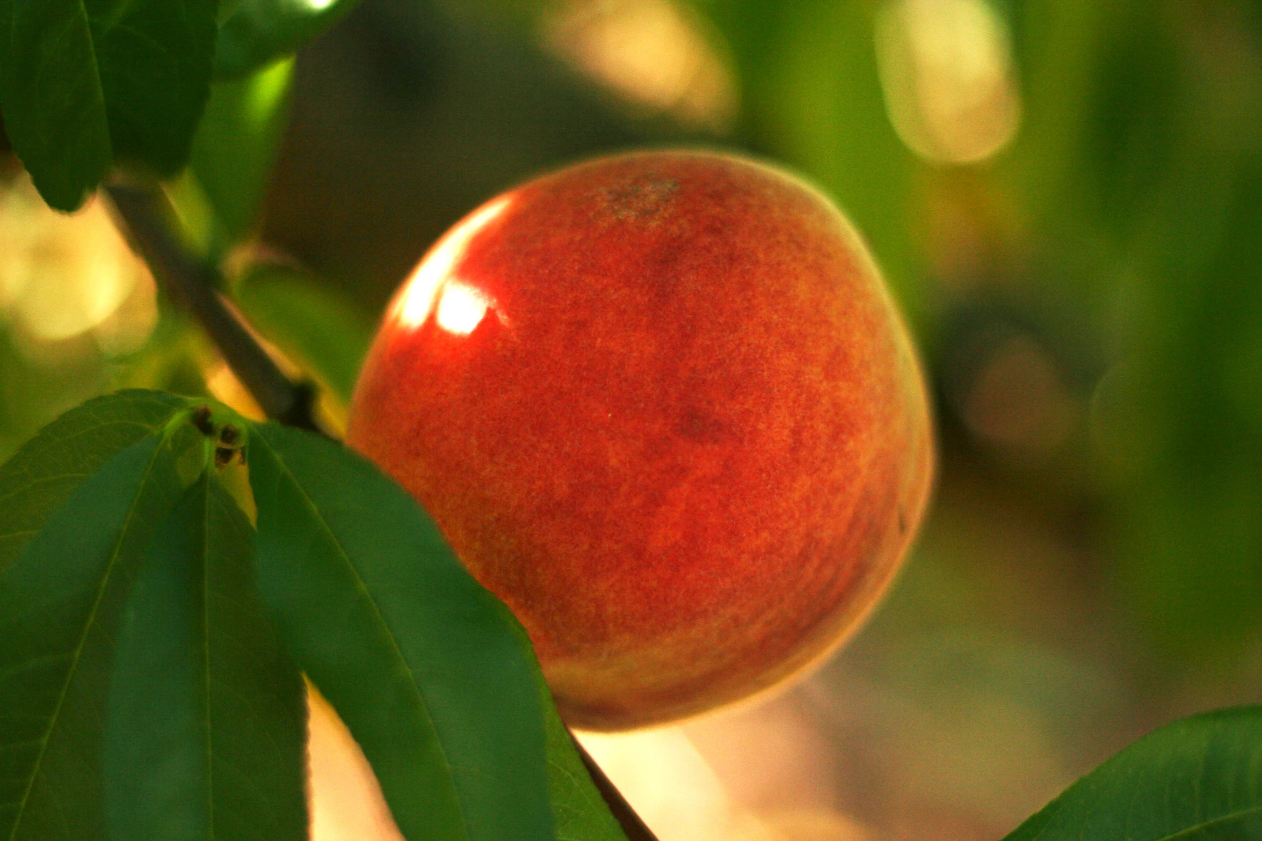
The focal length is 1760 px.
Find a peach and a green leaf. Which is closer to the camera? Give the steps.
Peach: at (655, 424), depth ≈ 19.2 cm
Green leaf: at (241, 145), depth ≈ 26.5 cm
Compare the depths: 19.2 < 26.5
Answer: peach
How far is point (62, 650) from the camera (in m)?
0.173
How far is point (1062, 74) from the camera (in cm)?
35.4
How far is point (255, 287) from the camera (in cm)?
27.6
